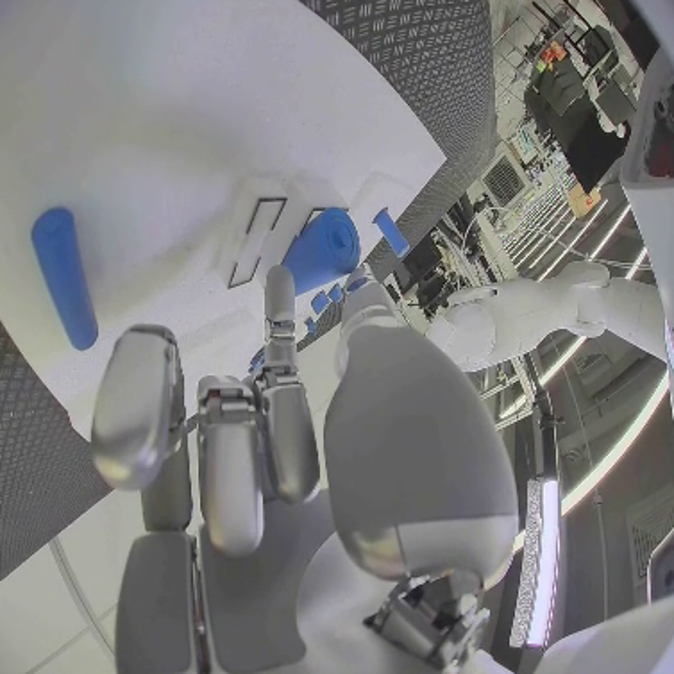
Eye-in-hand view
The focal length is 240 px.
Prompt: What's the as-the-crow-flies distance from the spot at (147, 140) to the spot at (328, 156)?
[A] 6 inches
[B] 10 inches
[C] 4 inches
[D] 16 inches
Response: [C]

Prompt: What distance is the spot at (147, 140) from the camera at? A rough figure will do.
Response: 2 inches

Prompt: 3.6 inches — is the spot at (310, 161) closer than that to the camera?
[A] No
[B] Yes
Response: [A]

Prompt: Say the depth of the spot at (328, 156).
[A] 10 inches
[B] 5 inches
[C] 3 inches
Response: [B]

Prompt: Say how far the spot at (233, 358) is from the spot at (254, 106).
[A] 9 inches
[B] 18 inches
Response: [A]

